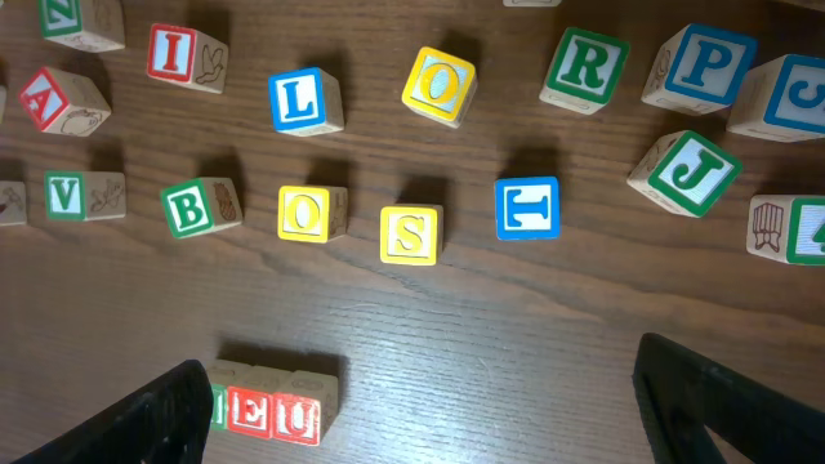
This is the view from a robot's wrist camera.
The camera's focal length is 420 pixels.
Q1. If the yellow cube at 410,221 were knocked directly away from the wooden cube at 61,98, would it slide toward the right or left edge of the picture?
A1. right

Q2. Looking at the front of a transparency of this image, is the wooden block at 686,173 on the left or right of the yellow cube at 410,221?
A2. right

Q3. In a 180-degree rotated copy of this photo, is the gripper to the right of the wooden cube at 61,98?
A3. no

